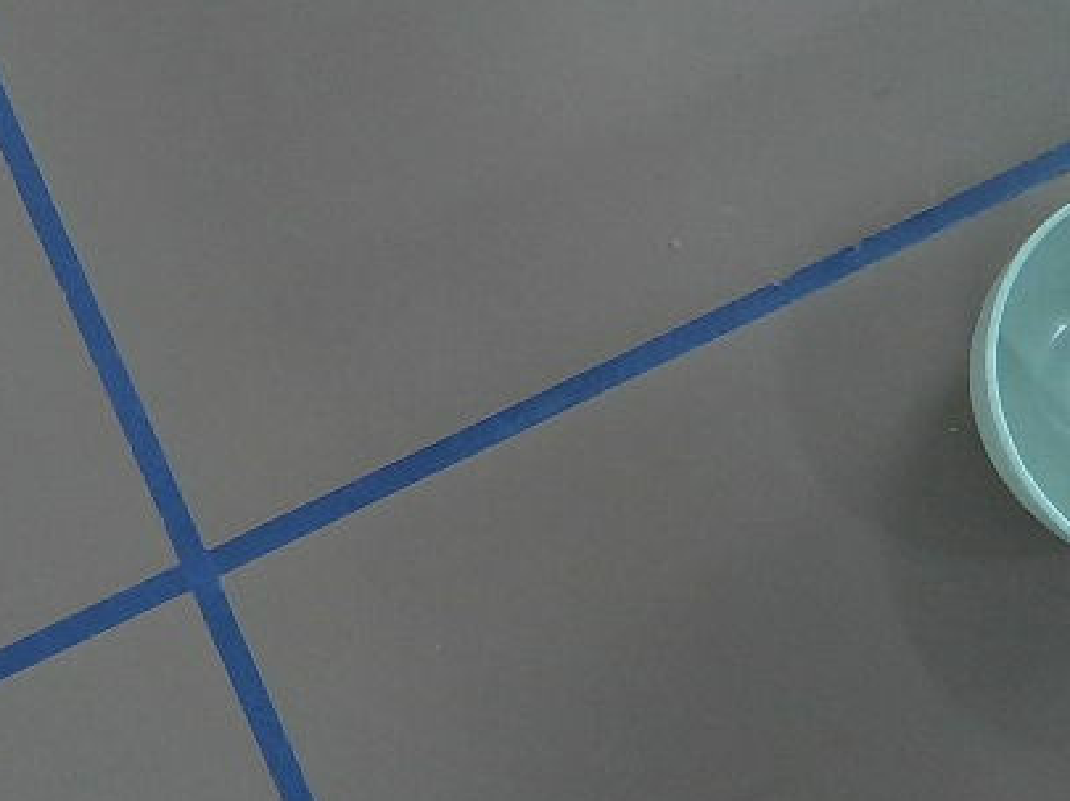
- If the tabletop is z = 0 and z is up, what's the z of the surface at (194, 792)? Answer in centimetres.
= 0.0
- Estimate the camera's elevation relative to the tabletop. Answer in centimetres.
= 44.5
